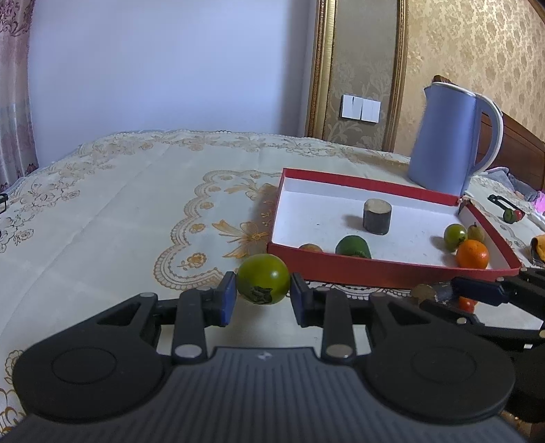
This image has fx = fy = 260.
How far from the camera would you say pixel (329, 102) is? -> About 85 cm
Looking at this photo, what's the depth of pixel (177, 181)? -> About 37 cm
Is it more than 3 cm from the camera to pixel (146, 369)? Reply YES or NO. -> YES
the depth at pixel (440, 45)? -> About 80 cm
